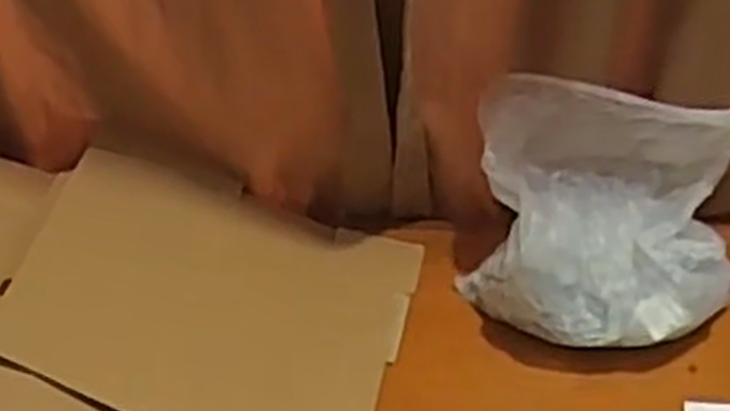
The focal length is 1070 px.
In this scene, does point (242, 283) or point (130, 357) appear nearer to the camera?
point (130, 357)

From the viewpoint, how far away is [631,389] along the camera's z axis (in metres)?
0.878

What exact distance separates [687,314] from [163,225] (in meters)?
0.426

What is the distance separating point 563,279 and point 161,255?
32.4 cm

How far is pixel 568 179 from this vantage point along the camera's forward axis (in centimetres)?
90.2

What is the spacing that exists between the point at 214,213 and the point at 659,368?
392mm

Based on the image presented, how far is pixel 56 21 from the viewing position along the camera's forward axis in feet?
2.774

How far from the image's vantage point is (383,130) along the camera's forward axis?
891 mm

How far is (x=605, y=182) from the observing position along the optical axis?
0.912m

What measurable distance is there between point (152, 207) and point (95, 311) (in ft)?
0.426

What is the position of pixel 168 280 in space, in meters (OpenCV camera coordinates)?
(-0.161, 0.061, 0.871)

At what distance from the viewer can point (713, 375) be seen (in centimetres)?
88.0

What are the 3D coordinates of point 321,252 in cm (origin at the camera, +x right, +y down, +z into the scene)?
(-3.9, 4.2, 95.2)

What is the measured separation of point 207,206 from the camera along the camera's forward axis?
958mm

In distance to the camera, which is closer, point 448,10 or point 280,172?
point 448,10

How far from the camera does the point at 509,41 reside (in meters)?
0.903

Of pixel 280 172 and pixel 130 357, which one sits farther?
pixel 280 172

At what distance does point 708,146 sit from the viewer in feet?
2.961

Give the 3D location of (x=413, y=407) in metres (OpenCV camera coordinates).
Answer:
(0.038, 0.160, 0.858)

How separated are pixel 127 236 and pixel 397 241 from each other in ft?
0.814

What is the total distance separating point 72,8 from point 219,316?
0.272 meters
